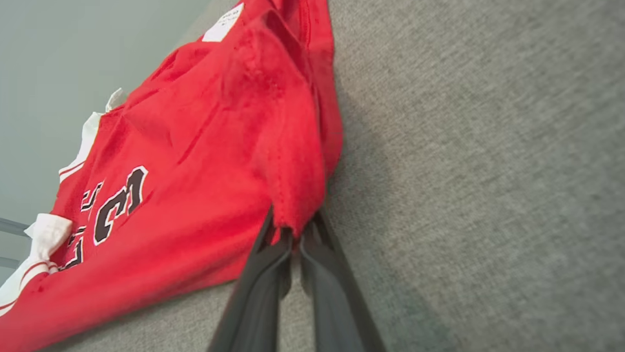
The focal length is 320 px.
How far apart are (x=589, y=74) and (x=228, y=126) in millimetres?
117

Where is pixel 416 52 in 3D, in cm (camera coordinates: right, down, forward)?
(3.6, -4.3, 11.4)

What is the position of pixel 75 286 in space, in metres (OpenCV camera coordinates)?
(-0.132, 0.062, 0.162)

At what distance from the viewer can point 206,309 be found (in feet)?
0.435

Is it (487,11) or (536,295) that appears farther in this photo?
(487,11)

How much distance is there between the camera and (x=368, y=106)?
0.387 feet

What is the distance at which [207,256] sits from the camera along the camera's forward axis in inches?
4.98

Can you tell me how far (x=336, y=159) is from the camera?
117mm

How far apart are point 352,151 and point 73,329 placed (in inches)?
7.42

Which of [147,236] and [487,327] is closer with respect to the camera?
[487,327]

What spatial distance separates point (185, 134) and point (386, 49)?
105mm

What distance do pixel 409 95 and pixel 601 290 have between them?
7.2 cm

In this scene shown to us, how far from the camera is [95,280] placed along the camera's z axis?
155 millimetres

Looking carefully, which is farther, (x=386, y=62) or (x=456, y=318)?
(x=386, y=62)

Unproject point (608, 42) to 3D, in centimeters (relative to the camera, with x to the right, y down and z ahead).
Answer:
(7.5, -3.4, 8.3)

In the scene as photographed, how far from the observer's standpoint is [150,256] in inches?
5.49

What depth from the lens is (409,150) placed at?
104 millimetres

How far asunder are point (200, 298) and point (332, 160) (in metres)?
0.085

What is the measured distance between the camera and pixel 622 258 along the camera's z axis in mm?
70

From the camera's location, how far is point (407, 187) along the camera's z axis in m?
0.100

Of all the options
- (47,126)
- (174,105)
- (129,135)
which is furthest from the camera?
(47,126)

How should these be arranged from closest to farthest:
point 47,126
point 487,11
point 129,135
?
point 487,11, point 129,135, point 47,126
